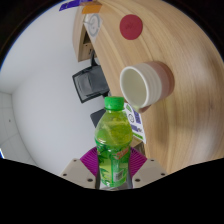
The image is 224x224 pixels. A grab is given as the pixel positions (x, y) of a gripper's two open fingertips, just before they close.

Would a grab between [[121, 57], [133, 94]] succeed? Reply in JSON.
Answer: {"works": false, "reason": "slips"}

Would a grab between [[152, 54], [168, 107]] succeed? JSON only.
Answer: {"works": false, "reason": "slips"}

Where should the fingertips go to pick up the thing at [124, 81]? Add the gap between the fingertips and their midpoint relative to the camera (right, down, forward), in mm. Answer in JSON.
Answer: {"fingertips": [[136, 60], [151, 107]], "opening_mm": 90, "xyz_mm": [58, -49, 142]}

